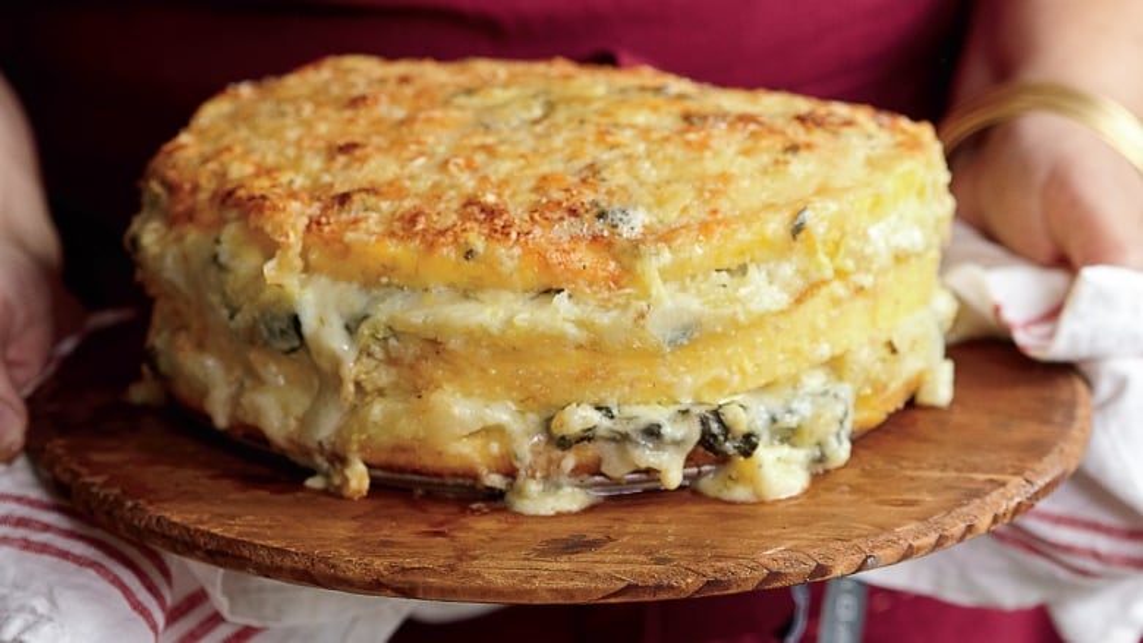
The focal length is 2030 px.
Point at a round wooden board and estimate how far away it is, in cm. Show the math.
Position in the image: (563, 552)
Edge pixels: (72, 501), (1076, 465)
Span in pixels = √((1076 - 72)² + (501 - 465)²) = 1005 px
Actual span ≈ 29.0 cm
Depth = focal length × actual span / span in pixels = 2030 × 29.0 / 1005 = 58.6 cm
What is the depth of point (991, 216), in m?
0.779
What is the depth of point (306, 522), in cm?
57.7
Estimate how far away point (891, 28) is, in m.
0.829
